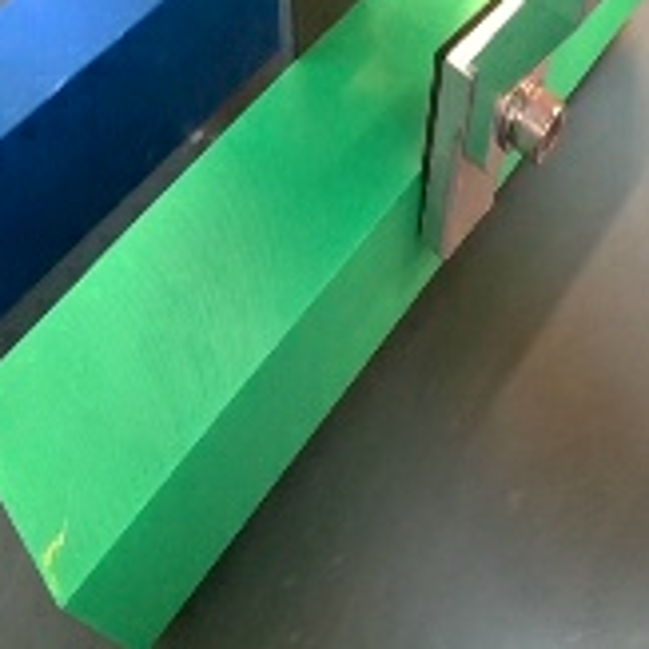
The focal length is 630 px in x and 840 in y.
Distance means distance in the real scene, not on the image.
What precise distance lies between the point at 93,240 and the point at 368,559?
0.351ft

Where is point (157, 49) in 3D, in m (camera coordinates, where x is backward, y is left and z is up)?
(-0.175, 0.047, 0.059)

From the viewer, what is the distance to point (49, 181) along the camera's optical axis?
169 millimetres

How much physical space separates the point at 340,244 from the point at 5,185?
0.090 metres

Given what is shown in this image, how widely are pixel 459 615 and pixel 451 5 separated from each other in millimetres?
115

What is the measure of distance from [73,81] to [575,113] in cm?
14.4

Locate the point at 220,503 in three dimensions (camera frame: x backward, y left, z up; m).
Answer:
(-0.140, 0.023, -0.029)

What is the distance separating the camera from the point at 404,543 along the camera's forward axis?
140 mm

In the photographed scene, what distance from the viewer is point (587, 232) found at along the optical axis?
16.8 centimetres

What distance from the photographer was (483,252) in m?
0.169

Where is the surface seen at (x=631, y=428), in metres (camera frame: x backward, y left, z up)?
(-0.145, -0.072, -0.018)

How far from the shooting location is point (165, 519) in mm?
123

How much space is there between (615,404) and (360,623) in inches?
2.80

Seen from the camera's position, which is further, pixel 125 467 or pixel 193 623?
pixel 193 623

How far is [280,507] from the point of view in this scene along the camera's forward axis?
0.146 metres

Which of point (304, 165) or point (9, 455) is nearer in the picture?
point (9, 455)

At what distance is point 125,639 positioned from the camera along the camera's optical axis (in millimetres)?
135

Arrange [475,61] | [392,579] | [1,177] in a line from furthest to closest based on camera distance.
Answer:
[1,177] > [392,579] > [475,61]

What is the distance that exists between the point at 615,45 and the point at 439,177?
102mm

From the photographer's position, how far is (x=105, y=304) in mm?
131

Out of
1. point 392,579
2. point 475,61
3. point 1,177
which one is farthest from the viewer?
point 1,177

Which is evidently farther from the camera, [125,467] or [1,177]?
[1,177]

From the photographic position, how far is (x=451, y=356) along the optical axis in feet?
0.515
